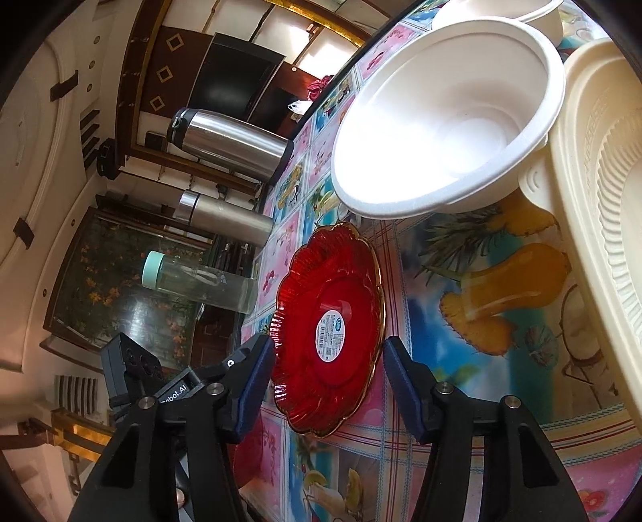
Camera-to-pixel (412, 350) range (cm)? Just the number.
Answer: 13.0
Pixel (452, 109) — depth (cm)? Just the number.
Answer: 12.8
Is it the case that pixel (405, 355) is closer to the camera than the white bowl at (437, 133)?
Answer: yes
